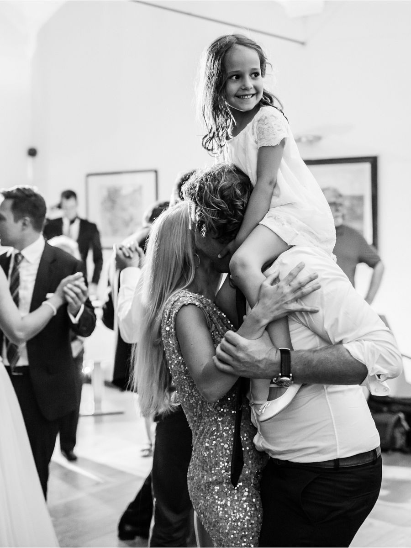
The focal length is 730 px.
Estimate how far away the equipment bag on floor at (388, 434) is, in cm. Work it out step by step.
Edges: (387, 411), (387, 452)
Physical size ≈ 31.5 cm
Apparent size = 452 - 411 = 41 px
Distance from the camera = focal length × physical size / apparent size = 730 × 31.5 / 41 = 560.9 cm
